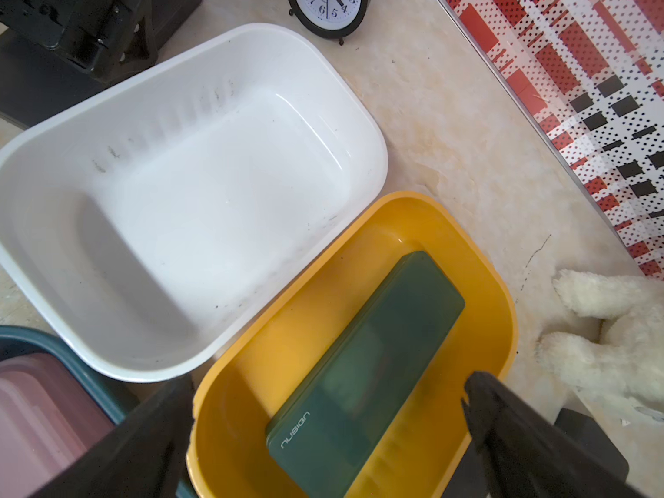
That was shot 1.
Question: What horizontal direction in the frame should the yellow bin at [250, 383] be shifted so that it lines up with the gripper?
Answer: right

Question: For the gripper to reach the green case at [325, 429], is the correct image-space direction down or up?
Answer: down

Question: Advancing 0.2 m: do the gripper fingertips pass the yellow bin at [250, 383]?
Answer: yep

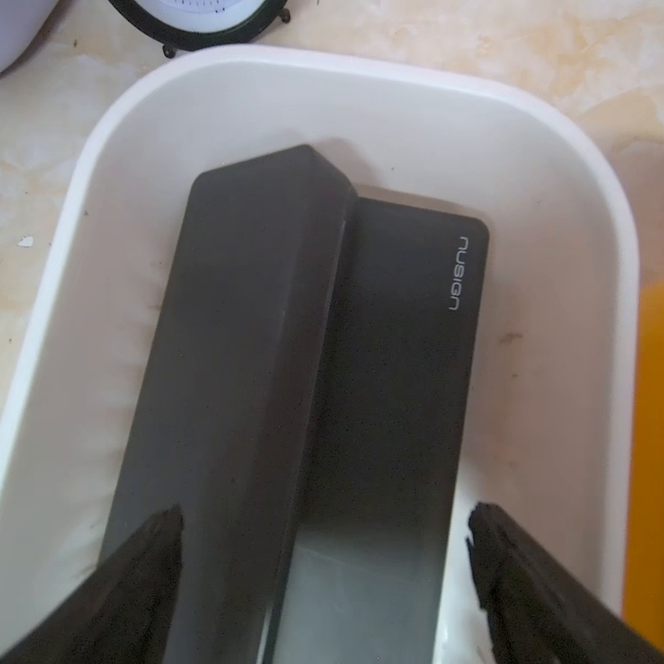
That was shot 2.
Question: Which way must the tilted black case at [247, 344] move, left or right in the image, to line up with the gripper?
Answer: right

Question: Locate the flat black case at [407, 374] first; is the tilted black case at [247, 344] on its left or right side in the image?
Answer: left

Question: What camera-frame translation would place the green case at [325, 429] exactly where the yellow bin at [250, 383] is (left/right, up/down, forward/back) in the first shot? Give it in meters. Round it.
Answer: 0.06 m to the left, 0.03 m up and 0.01 m forward

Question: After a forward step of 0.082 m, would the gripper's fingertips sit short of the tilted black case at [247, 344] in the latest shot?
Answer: nope

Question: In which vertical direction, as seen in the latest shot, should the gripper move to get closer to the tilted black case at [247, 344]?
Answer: up

